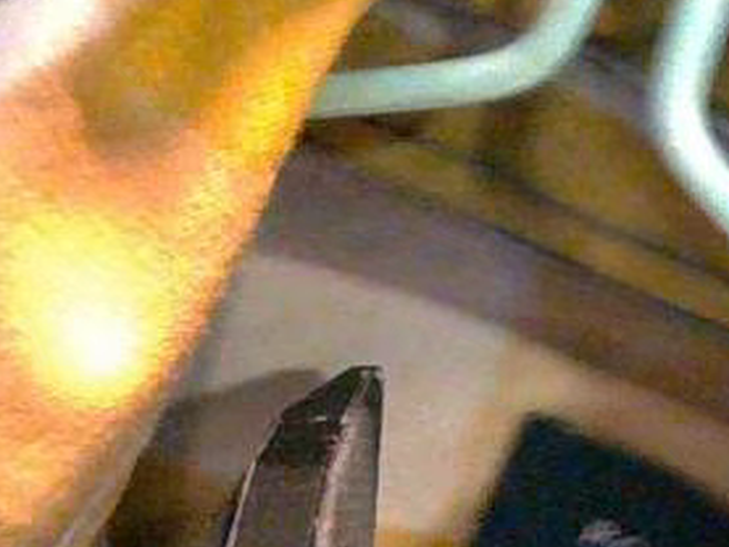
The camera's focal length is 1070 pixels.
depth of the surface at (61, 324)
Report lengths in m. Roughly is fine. The camera is 0.08 m from the surface at (61, 324).
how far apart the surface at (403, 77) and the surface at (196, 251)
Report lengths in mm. Approximately 21 mm.
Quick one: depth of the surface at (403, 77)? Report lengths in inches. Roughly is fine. Close to 3 in.
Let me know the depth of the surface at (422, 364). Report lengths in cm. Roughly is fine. I'd estimate 12 cm.
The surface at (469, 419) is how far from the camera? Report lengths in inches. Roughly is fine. Close to 5 in.
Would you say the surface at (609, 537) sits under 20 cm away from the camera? Yes.
